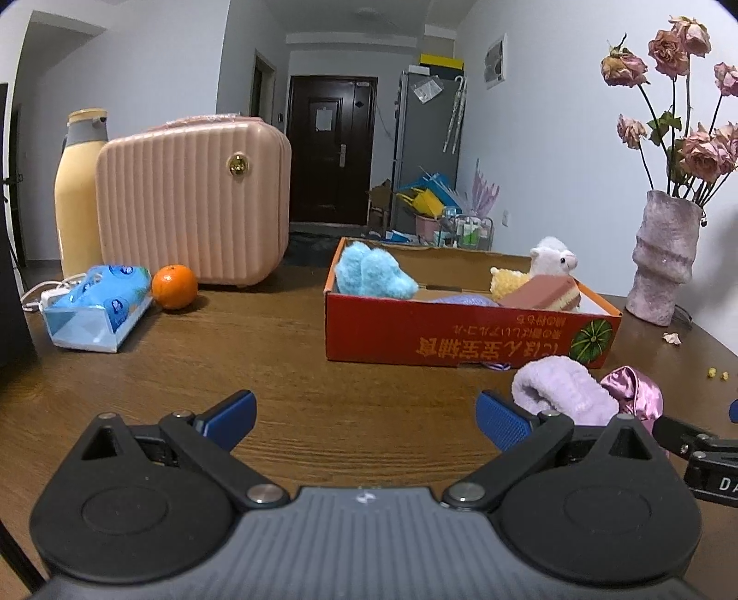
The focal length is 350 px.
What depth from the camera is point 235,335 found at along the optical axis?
0.357m

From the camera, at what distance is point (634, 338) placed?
0.418 meters

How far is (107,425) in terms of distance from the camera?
0.074 metres

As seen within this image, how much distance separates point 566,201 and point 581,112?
1.223ft

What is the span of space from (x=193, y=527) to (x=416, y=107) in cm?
308.1

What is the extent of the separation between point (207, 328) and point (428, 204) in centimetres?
236.9

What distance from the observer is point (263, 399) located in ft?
0.878

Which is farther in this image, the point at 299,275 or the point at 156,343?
the point at 299,275

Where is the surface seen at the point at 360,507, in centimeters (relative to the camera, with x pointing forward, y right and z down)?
(5.6, -0.1, 3.6)

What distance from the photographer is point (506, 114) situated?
1.674 meters

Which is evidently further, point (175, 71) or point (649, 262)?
point (175, 71)

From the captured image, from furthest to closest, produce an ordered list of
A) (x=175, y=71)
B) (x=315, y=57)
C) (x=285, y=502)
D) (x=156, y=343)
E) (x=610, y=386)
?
(x=315, y=57) > (x=175, y=71) > (x=156, y=343) > (x=610, y=386) > (x=285, y=502)

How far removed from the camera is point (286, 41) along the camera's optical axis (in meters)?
3.380

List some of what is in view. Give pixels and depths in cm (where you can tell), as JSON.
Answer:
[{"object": "lilac fluffy sock", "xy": [561, 393], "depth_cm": 22.2}, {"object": "tall yellow bottle", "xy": [79, 194]}, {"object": "cake-shaped sponge", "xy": [547, 293], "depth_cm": 32.5}, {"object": "red cardboard box", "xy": [461, 339], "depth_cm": 31.5}, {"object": "blue fluffy toy", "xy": [371, 277], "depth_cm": 30.3}, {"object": "shiny purple satin pouch", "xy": [634, 397], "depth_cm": 21.3}]

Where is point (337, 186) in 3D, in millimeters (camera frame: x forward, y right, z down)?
(4520, -411, -1671)

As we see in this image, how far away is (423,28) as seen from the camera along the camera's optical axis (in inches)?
109.61

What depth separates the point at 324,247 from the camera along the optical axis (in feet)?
4.111

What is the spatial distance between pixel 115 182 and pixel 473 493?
1.800 feet
